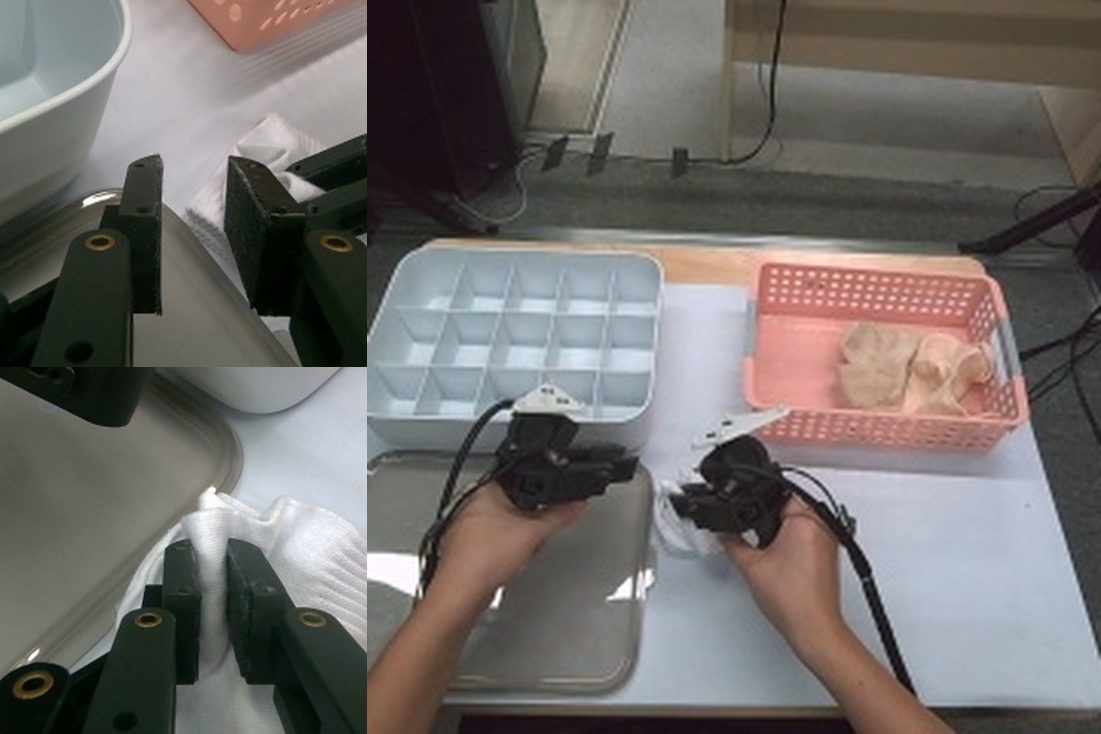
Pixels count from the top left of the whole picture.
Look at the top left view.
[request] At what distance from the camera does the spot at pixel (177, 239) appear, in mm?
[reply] 164 mm.
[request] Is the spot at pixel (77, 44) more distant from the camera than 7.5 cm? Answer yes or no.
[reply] Yes.
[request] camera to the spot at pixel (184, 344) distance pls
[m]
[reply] 0.145 m.
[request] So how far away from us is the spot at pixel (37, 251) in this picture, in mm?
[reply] 141 mm.
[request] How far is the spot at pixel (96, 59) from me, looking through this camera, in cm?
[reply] 13.3 cm.
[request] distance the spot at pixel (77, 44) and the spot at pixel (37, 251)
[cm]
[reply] 8.4 cm.
